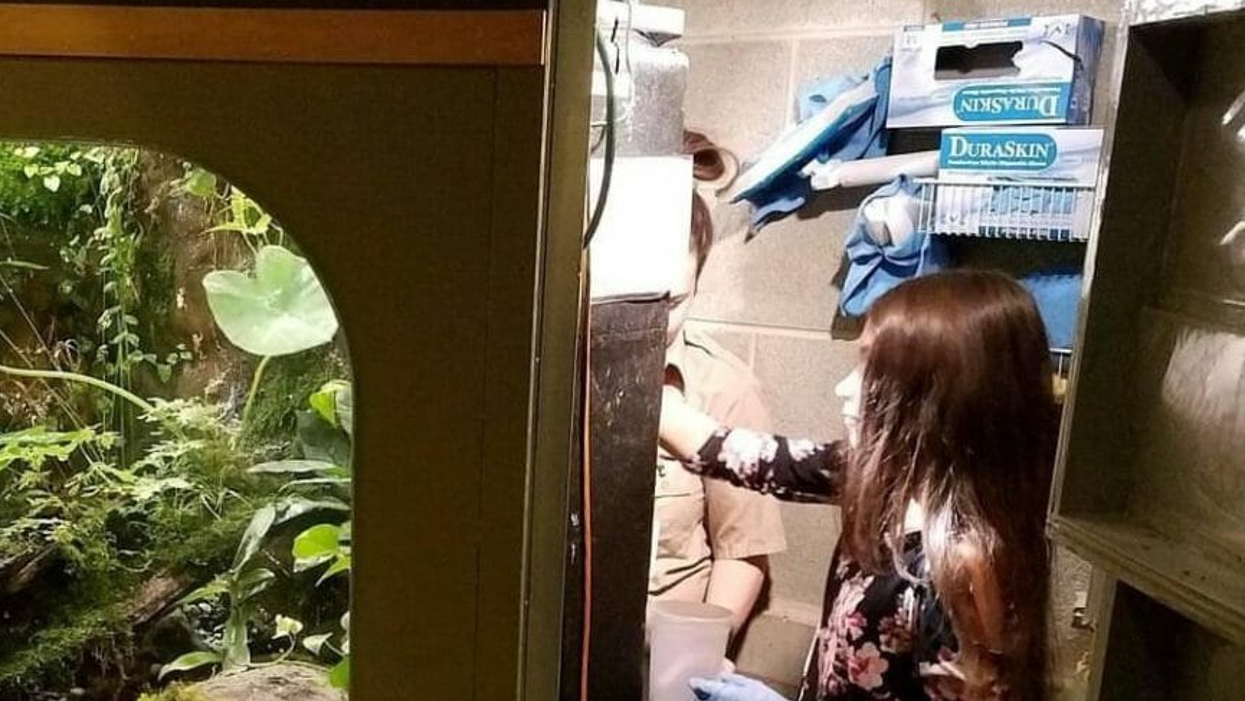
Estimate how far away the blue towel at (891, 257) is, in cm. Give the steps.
Edge pixels: (923, 181), (839, 317)
Actual span ≈ 23.5 cm
Apparent span = √((923 − 839)² + (317 − 181)²) = 160 px
Focal length ≈ 1230 px
Distance = focal length × actual span ÷ apparent span = 1230 × 23.5 ÷ 160 = 180.7 cm
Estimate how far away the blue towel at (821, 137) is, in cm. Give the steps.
Edge pixels: (731, 200), (888, 96)
Actual span ≈ 28.2 cm
Apparent span = √((888 − 731)² + (200 − 96)²) = 188 px
Distance = focal length × actual span ÷ apparent span = 1230 × 28.2 ÷ 188 = 184.5 cm
